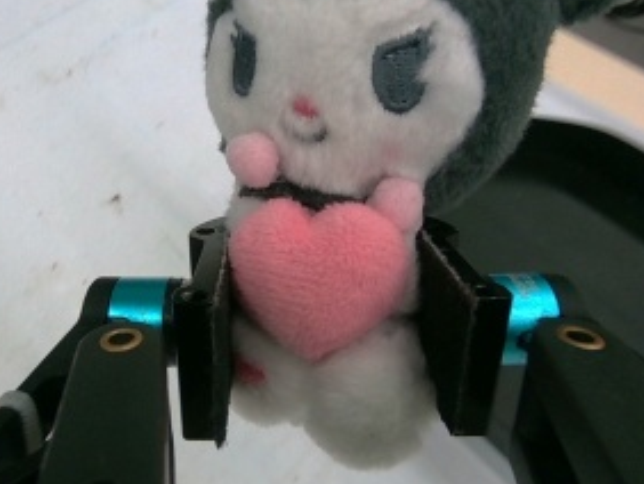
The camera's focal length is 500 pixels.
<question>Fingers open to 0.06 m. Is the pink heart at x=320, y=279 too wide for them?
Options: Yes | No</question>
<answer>No</answer>
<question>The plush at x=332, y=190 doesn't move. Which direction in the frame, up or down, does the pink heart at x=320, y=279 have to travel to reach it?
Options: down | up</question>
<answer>up</answer>
